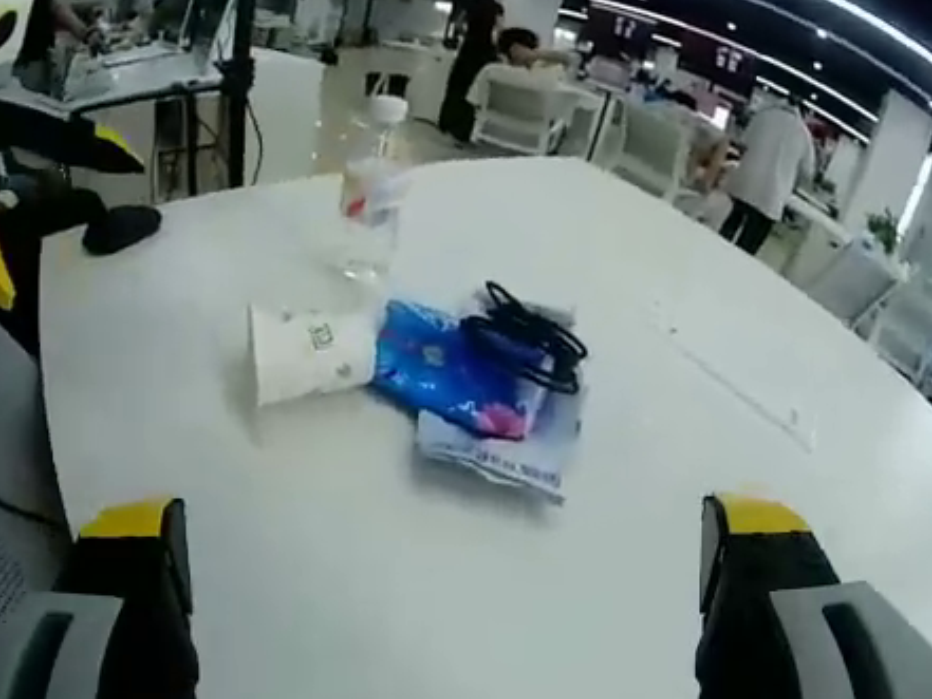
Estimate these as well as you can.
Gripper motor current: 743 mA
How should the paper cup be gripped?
Grip it gently around its sides so that it doesn't get crushed.
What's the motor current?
The gripper motor current is 743 mA.
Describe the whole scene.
A white table in a busy indoor workspace holds a small cluster of items, including a cup on its side, a blue packet and a black cable, with a clear bottle standing behind them. Two black and yellow gripper jaws reach in from the bottom of the view. In the background, people sit and stand among white chairs and desks.
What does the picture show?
A gripper is over a white table holding a tipped paper cup, a plastic bottle, a blue packet and a coiled black cable.
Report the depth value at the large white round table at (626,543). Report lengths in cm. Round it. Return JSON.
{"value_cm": 25}
